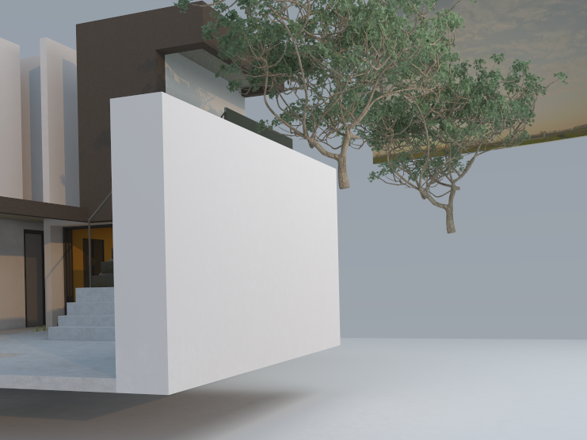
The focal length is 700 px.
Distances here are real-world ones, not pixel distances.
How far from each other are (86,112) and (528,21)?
14136 millimetres

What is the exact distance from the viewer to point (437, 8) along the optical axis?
919 inches

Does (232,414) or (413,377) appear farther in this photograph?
(413,377)

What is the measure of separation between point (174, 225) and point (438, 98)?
428 inches

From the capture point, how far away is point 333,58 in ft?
35.9

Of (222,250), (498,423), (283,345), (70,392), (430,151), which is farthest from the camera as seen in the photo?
(430,151)

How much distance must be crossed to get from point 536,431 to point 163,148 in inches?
171

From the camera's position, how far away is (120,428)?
23.7 ft

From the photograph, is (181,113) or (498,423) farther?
(498,423)

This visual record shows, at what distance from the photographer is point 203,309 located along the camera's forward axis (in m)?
5.93

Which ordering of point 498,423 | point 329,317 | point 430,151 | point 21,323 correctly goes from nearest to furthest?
point 498,423, point 329,317, point 21,323, point 430,151

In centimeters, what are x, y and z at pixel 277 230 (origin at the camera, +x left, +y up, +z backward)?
(17, -12, -750)

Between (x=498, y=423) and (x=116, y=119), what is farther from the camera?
(x=498, y=423)

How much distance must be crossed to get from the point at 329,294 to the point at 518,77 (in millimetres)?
9514

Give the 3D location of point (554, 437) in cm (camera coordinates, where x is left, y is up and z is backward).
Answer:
(-241, -201, -629)

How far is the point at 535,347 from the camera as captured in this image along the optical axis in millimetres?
14444

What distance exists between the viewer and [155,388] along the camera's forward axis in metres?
5.40

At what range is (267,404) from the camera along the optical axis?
8.41 meters

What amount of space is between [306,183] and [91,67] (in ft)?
22.7

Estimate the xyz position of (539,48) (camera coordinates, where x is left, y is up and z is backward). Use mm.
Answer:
(-7353, 5095, -21206)

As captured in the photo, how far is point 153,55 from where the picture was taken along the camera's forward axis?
42.7 ft

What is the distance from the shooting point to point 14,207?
38.3ft

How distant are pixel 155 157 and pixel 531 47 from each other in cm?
1845
